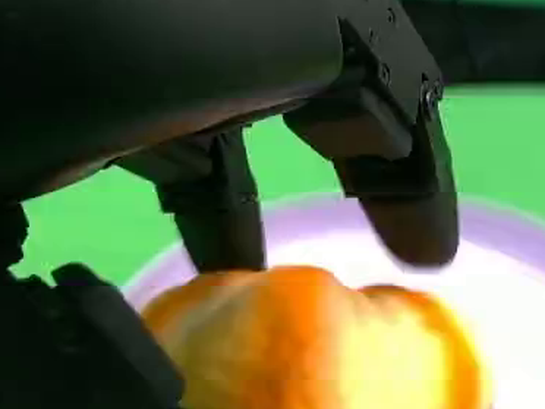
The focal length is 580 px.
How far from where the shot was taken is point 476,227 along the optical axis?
0.25 metres

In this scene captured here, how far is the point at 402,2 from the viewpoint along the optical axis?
0.74 meters

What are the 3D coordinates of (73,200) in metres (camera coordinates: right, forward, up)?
(-0.108, 0.336, 0.002)

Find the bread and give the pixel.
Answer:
(324, 393)

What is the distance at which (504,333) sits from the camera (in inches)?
8.12

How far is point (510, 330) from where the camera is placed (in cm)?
20.7

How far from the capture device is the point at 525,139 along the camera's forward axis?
392 millimetres

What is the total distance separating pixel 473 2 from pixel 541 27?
0.336ft

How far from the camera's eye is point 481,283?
230 millimetres

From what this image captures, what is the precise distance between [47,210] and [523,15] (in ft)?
2.20

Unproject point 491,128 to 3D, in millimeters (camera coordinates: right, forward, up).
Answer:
(162, 416, 57)

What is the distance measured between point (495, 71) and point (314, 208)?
2.029 ft

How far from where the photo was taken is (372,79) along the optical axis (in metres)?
0.12

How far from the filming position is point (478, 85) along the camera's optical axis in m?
0.79

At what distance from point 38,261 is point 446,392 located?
0.669 ft
